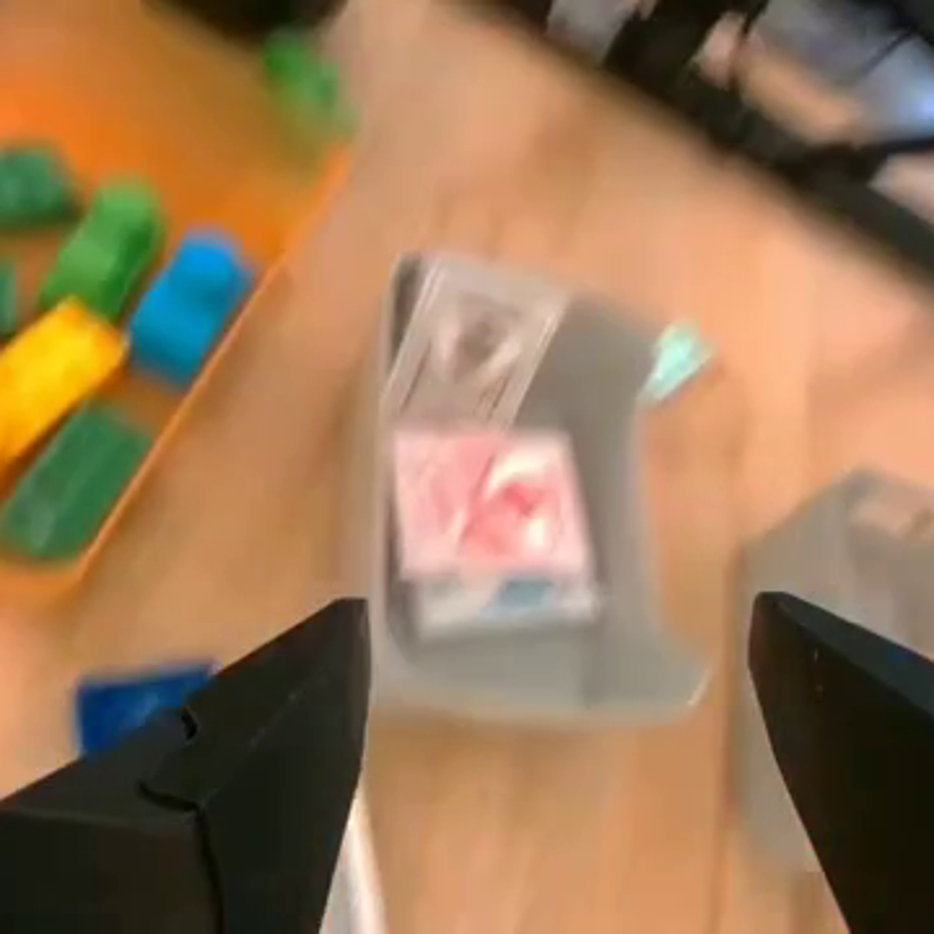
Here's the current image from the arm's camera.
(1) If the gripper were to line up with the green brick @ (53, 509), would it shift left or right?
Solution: left
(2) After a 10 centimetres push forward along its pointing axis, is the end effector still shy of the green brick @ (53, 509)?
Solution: yes
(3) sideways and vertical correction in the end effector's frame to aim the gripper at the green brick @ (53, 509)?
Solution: left by 16.8 centimetres, down by 6.2 centimetres
